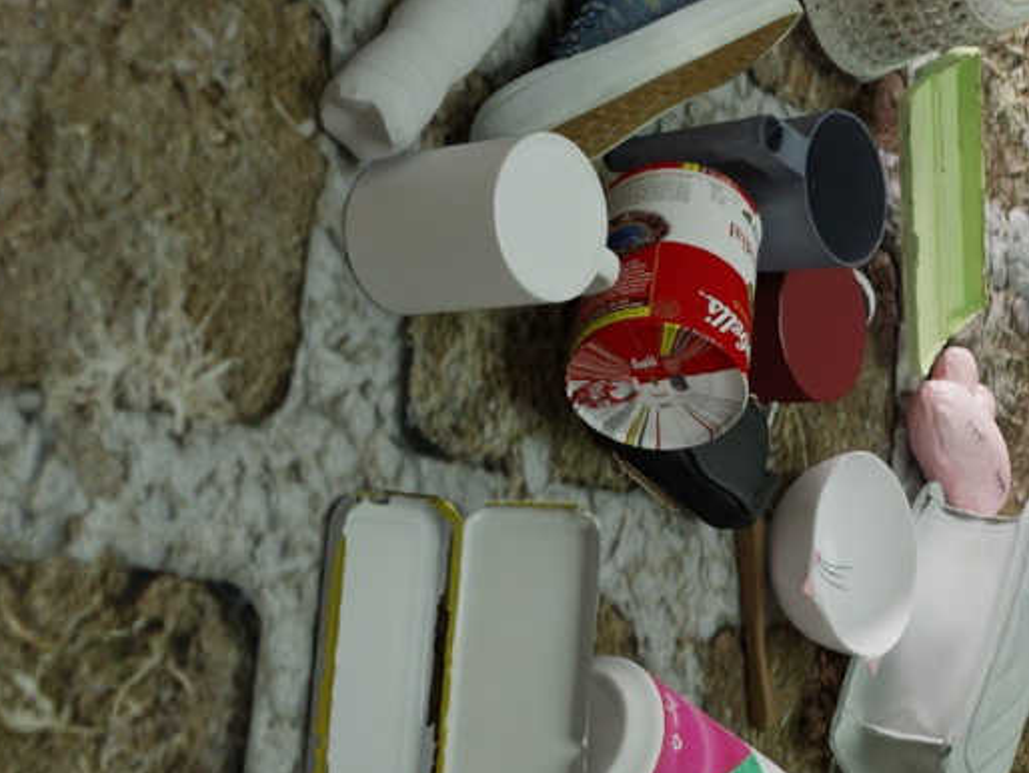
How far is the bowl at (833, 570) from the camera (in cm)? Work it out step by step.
Opposite edges: (849, 451), (849, 656)
Real size ~ 11.8 cm
Apparent size = 656 - 451 = 205 px
Focal length ~ 1840 px
Distance from the camera = focal length * real size / apparent size = 1840 * 11.8 / 205 = 105.9 cm
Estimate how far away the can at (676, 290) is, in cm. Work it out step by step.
Opposite edges: (675, 163), (653, 451)
Real size ~ 14.2 cm
Apparent size = sqrt((675 - 653)**2 + (451 - 163)**2) = 289 px
Distance from the camera = focal length * real size / apparent size = 1840 * 14.2 / 289 = 90.4 cm
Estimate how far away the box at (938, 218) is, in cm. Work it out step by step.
Opposite edges: (945, 53), (942, 349)
Real size ~ 19.1 cm
Apparent size = sqrt((945 - 942)**2 + (349 - 53)**2) = 296 px
Distance from the camera = focal length * real size / apparent size = 1840 * 19.1 / 296 = 118.7 cm
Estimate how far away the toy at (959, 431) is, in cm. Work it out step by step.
Opposite edges: (948, 347), (991, 516)
Real size ~ 11.5 cm
Apparent size = sqrt((991 - 948)**2 + (516 - 347)**2) = 174 px
Distance from the camera = focal length * real size / apparent size = 1840 * 11.5 / 174 = 121.6 cm
